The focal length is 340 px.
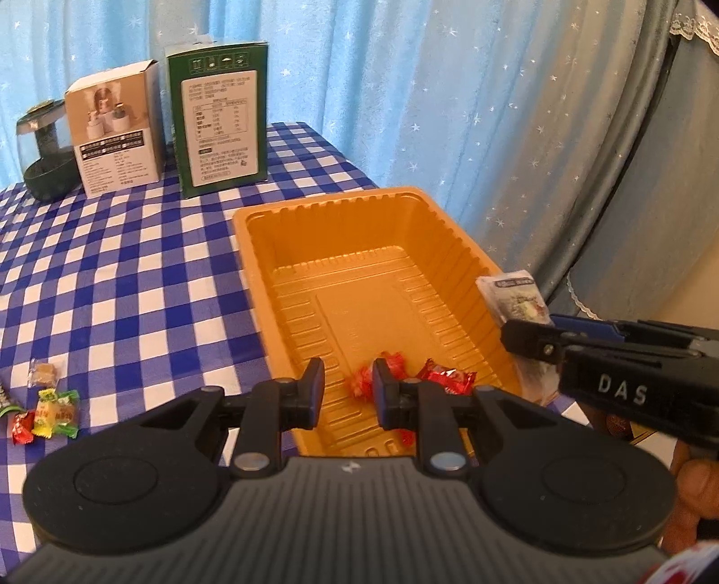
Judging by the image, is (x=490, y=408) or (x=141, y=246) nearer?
(x=490, y=408)

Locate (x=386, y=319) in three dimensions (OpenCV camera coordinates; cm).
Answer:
(3.5, 3.3, 32.0)

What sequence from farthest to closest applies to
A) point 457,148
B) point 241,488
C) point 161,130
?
point 457,148, point 161,130, point 241,488

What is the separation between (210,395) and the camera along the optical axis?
3.42 inches

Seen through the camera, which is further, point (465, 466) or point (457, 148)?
point (457, 148)

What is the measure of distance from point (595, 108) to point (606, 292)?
1.946 ft

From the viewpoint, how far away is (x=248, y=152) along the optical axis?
420 millimetres

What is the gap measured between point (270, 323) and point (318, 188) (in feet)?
0.954

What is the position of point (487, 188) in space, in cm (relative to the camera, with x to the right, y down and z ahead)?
(44.8, -31.2, 99.3)

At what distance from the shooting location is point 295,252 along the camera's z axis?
1.131 ft

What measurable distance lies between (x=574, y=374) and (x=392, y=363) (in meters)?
0.170

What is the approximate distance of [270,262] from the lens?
33.4cm

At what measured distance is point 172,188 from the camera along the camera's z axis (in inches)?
17.27

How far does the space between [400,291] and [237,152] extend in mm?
283

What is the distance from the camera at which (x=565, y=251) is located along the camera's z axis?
3.389ft

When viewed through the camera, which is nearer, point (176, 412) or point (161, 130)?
point (176, 412)

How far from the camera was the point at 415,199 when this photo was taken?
14.43 inches

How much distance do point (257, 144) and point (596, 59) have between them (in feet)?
3.182

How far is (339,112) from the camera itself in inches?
28.99

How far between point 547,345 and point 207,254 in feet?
1.084

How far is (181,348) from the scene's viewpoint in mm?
265

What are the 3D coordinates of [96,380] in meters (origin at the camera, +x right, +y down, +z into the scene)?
(-0.224, 0.085, 0.225)

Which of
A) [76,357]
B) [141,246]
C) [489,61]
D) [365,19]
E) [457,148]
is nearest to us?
[76,357]
